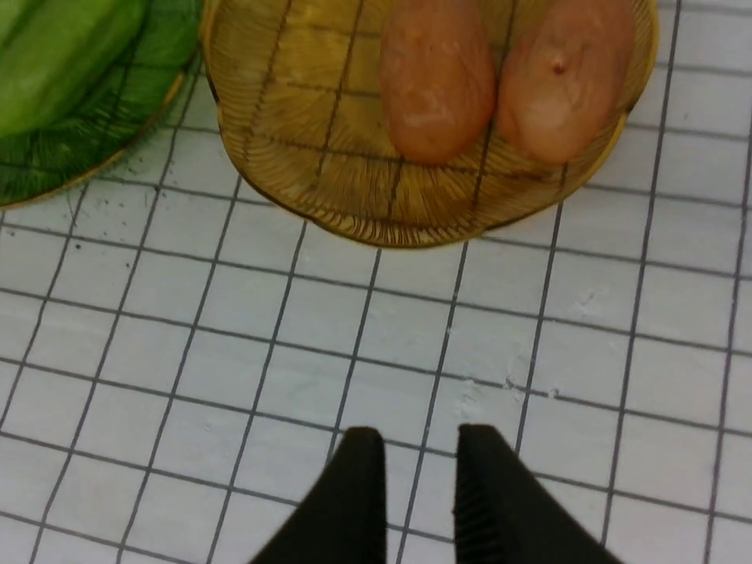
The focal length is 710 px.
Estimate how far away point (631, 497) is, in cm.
35.2
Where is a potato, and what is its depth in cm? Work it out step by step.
Location: (436, 59)
Edges: (379, 82), (495, 82)
Apparent span = 495 - 379 = 116 px
Physical span: about 6.1 cm
Depth = focal length * physical span / apparent span = 710 * 6.1 / 116 = 37.3 cm
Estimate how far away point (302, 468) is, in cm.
37.8
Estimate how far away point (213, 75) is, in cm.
41.2
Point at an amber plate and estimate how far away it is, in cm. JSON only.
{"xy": [290, 49], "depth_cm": 44.9}
